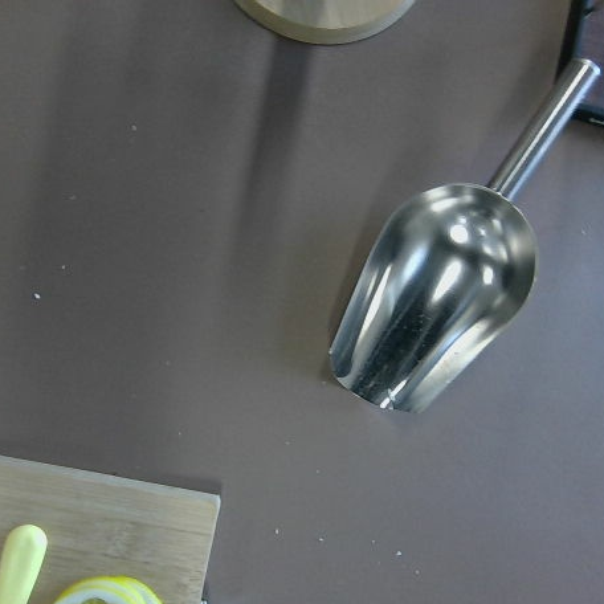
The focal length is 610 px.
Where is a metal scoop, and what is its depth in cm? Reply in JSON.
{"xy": [448, 272], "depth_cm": 37.7}
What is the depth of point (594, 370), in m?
0.414
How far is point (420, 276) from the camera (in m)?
0.375
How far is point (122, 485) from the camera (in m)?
0.361
